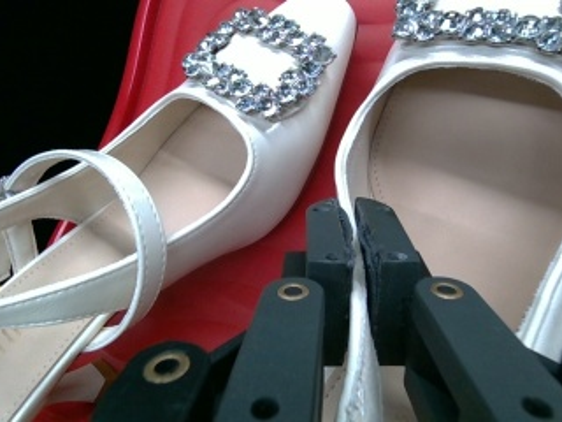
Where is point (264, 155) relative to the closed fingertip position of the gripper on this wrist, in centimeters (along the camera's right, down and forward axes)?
(-2.4, -2.8, 2.3)

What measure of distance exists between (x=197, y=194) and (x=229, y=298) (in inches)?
1.95

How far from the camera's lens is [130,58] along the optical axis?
225mm

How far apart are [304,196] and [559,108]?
0.321ft

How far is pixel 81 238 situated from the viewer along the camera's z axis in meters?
0.164

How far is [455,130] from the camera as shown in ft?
0.460

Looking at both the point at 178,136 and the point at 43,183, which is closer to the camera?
the point at 43,183

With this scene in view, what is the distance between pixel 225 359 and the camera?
0.218ft

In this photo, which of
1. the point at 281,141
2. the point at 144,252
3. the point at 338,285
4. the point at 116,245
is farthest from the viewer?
the point at 116,245

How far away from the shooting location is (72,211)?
0.532 feet

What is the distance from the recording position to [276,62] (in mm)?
140

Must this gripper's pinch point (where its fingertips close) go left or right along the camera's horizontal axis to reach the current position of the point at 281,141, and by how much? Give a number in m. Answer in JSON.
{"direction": "left", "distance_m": 0.018}

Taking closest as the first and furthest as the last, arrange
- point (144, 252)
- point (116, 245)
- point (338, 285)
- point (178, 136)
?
point (338, 285) < point (144, 252) < point (116, 245) < point (178, 136)

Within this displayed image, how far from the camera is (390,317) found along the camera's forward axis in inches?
3.15

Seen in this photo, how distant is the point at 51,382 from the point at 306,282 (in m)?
0.110

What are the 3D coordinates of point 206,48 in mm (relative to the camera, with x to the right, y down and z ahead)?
(-29, -63, 151)

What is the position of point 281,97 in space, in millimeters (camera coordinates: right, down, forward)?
(1, -40, 134)

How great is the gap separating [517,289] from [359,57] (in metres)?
0.113

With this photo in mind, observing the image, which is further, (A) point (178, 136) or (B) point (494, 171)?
(A) point (178, 136)

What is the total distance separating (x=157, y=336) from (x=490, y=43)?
0.183 m

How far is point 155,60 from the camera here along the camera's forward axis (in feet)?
0.731

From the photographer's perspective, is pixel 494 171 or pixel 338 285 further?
pixel 494 171

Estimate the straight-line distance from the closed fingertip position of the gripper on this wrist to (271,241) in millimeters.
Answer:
65

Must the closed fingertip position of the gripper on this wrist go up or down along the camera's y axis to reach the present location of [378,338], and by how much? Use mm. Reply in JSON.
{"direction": "down", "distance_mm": 19}

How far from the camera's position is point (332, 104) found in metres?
0.148

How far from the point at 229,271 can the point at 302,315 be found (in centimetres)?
11.6

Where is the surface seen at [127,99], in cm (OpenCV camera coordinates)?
(-8.5, -6.2, 22.0)
